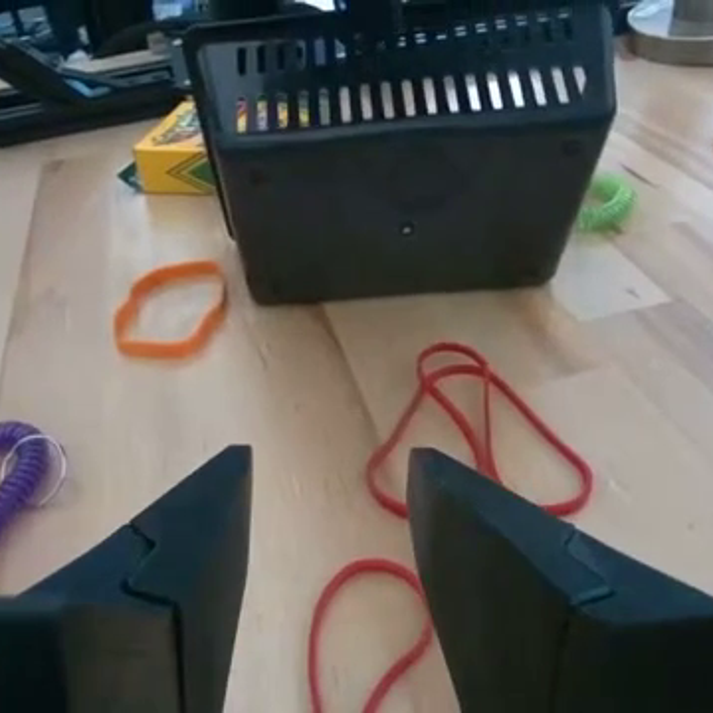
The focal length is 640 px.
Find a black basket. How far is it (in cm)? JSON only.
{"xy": [403, 147], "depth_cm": 21.8}
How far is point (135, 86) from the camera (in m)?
0.461
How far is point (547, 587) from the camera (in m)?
0.063
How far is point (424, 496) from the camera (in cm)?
9.9
